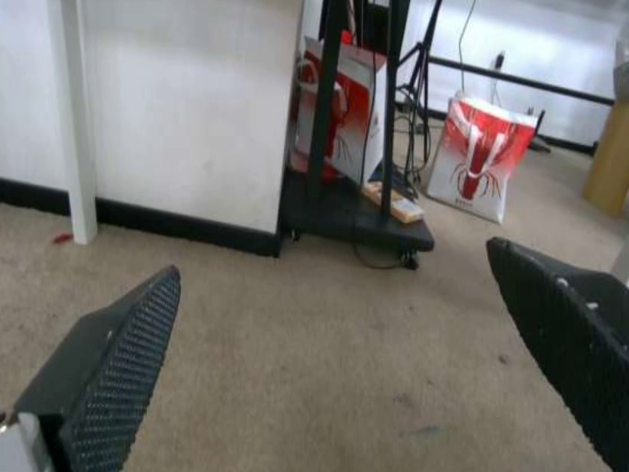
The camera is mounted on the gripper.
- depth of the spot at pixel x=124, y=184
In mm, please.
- The camera is 858 mm from the spot at pixel x=124, y=184.
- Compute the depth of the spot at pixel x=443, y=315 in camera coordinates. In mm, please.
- Its depth is about 889 mm.
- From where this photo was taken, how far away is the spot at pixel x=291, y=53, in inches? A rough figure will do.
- It's about 30 in away.
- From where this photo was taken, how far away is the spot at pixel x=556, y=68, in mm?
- Around 2798 mm.
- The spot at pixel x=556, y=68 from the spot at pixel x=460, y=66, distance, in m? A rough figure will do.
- It's about 0.83 m.
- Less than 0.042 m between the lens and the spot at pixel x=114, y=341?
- No.
